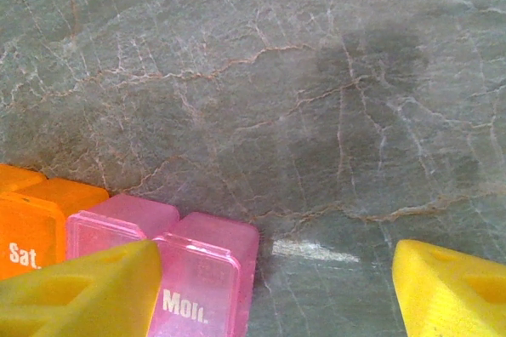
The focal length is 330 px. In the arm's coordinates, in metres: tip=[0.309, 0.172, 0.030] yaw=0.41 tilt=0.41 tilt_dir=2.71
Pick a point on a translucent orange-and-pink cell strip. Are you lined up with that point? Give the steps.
Translucent orange-and-pink cell strip: at (204, 269)
Going straight down, the gripper lands at: (289, 232)
Error right in the image ≈ -0.019 m
Error up in the image ≈ -0.004 m
Image right, in the arm's axes = (cos(yaw), sin(yaw)) = (cos(0.41), sin(0.41)) = (0.917, 0.399)
Image up, in the arm's axes = (-sin(yaw), cos(yaw)) = (-0.399, 0.917)
Move = error right × image right + error up × image up = -0.019 × (0.917, 0.399) + (-0.004) × (-0.399, 0.917) = (-0.016, -0.011) m
Target = tip + move = (0.309, 0.172) + (-0.016, -0.011) = (0.293, 0.161) m
Length of the move = √((-0.016)² + (-0.011)²) = 0.019 m
Lined up (within 0.02 m)? 0.019 < 0.02, so yes
